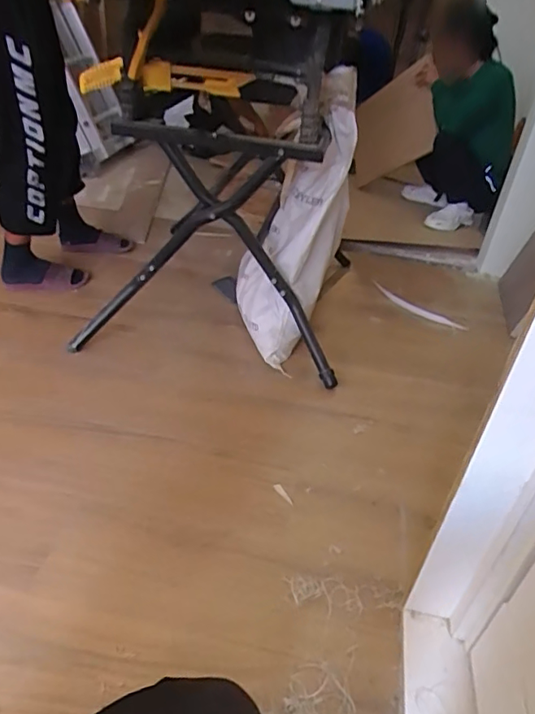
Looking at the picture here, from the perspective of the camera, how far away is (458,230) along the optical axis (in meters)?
2.270

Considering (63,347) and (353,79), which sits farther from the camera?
(63,347)

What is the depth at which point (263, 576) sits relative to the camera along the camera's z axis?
924 mm

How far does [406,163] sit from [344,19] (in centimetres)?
129.5

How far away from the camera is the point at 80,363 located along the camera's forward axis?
136.4cm

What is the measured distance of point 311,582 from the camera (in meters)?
0.899

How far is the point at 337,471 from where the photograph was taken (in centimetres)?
111.9

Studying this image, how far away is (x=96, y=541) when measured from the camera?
95.9 centimetres

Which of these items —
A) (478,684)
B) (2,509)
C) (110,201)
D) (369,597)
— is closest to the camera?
(478,684)

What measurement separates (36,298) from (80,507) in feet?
2.655

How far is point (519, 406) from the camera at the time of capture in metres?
0.619

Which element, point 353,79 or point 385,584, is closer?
point 385,584

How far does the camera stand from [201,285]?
169.7 cm

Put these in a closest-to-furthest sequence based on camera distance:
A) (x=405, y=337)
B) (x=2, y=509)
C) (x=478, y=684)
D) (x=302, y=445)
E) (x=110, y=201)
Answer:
1. (x=478, y=684)
2. (x=2, y=509)
3. (x=302, y=445)
4. (x=405, y=337)
5. (x=110, y=201)

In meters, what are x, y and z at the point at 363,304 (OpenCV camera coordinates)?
(0.298, -0.163, 1.649)

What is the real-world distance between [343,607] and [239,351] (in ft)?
2.415

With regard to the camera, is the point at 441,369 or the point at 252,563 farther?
the point at 441,369

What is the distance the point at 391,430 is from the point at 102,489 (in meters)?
0.652

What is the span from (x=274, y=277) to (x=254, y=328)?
0.165m

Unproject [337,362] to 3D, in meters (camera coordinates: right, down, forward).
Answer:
(0.186, 0.014, 1.413)

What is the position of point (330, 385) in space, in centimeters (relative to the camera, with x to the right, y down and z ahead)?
(16.0, 7.4, 134.8)

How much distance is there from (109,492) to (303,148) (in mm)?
790

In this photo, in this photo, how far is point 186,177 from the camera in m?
1.257
